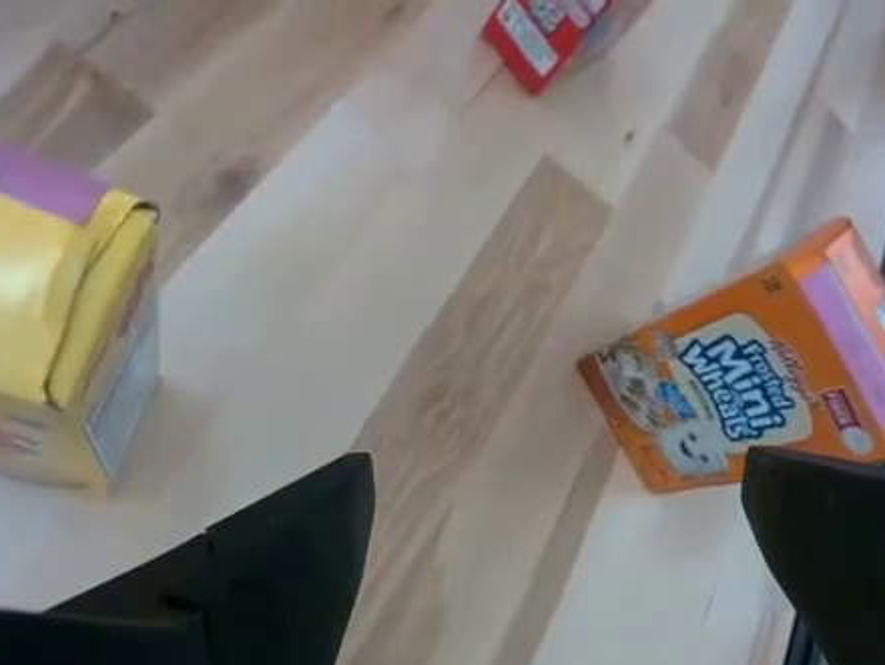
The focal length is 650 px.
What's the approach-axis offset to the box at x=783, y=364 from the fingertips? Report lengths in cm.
approximately 11.0 centimetres
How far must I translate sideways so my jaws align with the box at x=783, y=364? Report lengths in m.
0.086 metres right
